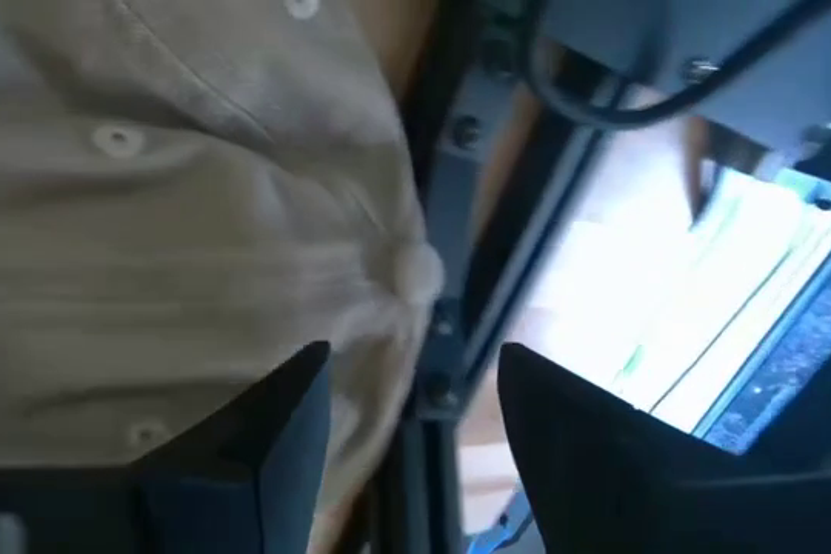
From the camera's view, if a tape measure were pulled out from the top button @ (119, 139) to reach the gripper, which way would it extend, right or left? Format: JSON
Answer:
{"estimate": "right"}
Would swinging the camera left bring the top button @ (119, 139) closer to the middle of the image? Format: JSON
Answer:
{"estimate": "yes"}
